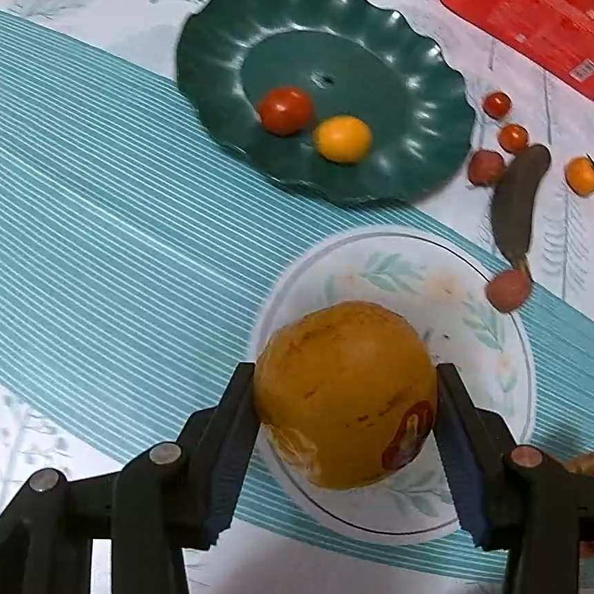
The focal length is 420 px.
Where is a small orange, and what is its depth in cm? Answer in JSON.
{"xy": [342, 137], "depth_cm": 26.1}
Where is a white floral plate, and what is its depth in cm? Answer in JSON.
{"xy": [507, 372], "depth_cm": 27.4}
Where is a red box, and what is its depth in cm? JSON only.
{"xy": [541, 7], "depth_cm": 38.6}
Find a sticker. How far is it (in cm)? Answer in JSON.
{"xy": [409, 436], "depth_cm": 9.3}
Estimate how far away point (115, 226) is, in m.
0.220
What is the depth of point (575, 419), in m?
0.281
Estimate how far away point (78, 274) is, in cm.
20.2
